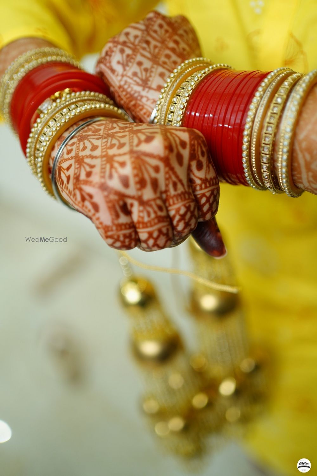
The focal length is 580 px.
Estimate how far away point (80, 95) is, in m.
0.34
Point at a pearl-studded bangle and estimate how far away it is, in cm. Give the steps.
Pixel: (255, 124)
Endpoints: (246, 181), (274, 69)
Span in pixels = √((274 - 246)² + (181 - 69)²) = 115 px
True span ≈ 5.9 cm
Depth = focal length × true span / span in pixels = 580 × 5.9 / 115 = 29.8 cm
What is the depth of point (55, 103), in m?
0.34
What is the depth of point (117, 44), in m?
0.35
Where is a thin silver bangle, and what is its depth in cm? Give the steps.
Pixel: (59, 154)
Endpoints: (55, 198), (89, 119)
Span in pixels = √((89 - 55)² + (198 - 119)²) = 86 px
True span ≈ 4.8 cm
Depth = focal length × true span / span in pixels = 580 × 4.8 / 86 = 32.4 cm
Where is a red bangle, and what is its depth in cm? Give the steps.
Pixel: (223, 117)
Endpoints: (222, 178), (224, 71)
Span in pixels = √((224 - 222)² + (178 - 71)²) = 107 px
True span ≈ 5.8 cm
Depth = focal length × true span / span in pixels = 580 × 5.8 / 107 = 31.4 cm
